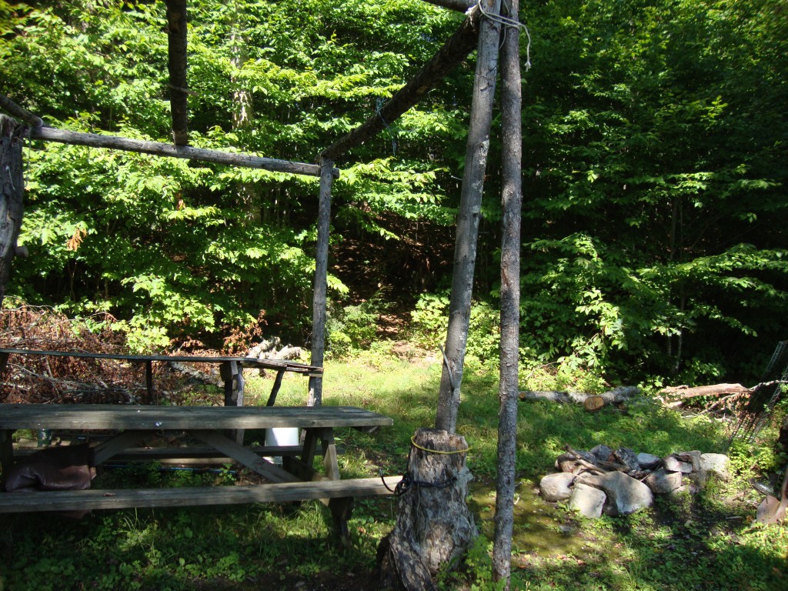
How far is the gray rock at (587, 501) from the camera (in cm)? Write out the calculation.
Endpoints: (571, 495), (603, 507)
Physical size ≈ 29.3 cm
Size in the image = √((603 - 571)² + (507 - 495)²) = 34 px
Focal length ≈ 530 px
Depth = focal length × physical size / size in the image = 530 × 29.3 / 34 = 456.7 cm
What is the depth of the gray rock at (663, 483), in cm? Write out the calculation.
Endpoints: (644, 480), (682, 480)
Physical size ≈ 34.6 cm
Size in the image = 682 - 644 = 38 px
Depth = focal length × physical size / size in the image = 530 × 34.6 / 38 = 482.6 cm
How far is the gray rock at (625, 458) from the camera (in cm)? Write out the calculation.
Endpoints: (615, 450), (640, 468)
Physical size ≈ 30.3 cm
Size in the image = √((640 - 615)² + (468 - 450)²) = 31 px
Depth = focal length × physical size / size in the image = 530 × 30.3 / 31 = 518.0 cm
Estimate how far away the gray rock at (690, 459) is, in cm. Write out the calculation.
Endpoints: (677, 455), (701, 455)
Physical size ≈ 22.4 cm
Size in the image = 701 - 677 = 24 px
Depth = focal length × physical size / size in the image = 530 × 22.4 / 24 = 494.7 cm
